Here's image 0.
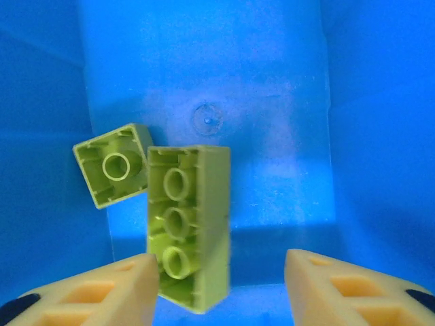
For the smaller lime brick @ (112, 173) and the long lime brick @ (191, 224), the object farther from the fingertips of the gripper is the smaller lime brick.
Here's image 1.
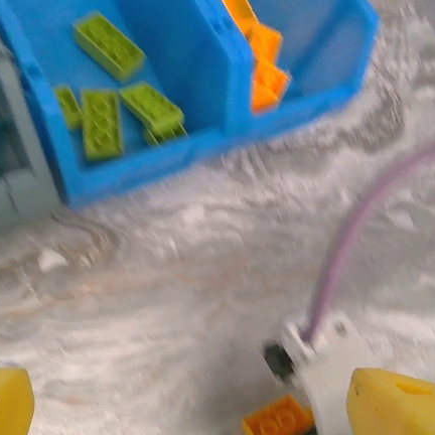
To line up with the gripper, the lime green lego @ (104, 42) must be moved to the right in this image.
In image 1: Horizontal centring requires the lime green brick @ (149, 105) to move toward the right.
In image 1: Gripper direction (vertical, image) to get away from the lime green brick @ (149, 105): down.
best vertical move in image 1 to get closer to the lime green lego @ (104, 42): up
